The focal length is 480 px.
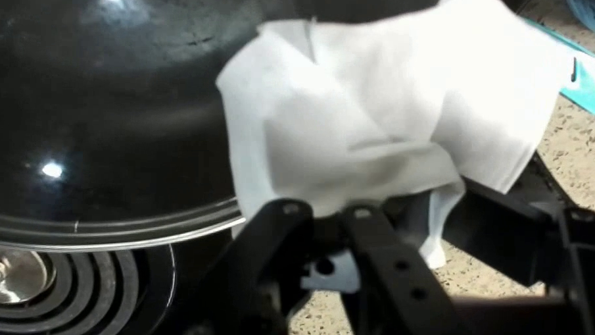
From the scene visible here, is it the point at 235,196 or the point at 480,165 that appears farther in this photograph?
the point at 235,196

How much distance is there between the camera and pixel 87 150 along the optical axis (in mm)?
190

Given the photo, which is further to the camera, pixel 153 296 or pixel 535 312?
pixel 153 296

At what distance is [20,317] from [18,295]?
17mm

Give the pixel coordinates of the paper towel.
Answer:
(379, 101)

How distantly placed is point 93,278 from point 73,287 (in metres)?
0.02

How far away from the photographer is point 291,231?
11.7 cm

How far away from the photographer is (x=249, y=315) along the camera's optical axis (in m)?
0.09

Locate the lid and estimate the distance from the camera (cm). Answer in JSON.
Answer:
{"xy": [123, 126], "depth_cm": 19.2}

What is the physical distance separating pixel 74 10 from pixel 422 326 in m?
0.17

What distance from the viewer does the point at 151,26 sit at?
0.626 feet

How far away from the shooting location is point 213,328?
3.49 inches

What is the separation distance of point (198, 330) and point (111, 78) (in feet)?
0.44

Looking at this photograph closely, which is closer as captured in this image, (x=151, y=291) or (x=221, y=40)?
(x=221, y=40)

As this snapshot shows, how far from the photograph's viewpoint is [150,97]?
0.19 meters

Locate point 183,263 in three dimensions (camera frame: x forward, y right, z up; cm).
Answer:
(28.6, -6.4, -5.4)

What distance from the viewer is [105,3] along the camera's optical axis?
188mm

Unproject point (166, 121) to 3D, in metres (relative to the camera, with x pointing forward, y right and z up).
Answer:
(0.193, -0.050, 0.018)

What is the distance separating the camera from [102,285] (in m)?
0.29
